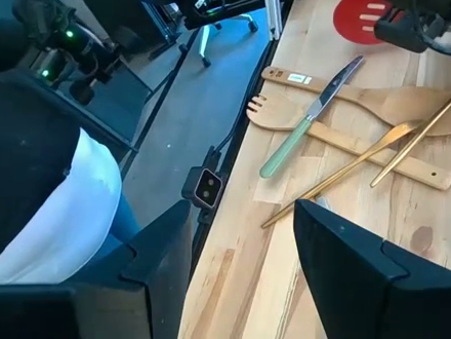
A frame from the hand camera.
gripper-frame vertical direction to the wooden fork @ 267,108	down
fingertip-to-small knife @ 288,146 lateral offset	right: 85 mm
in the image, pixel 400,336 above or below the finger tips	below
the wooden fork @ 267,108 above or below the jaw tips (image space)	above
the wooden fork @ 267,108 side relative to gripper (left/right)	right
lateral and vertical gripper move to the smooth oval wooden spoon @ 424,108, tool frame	right: 226 mm and down: 26 mm
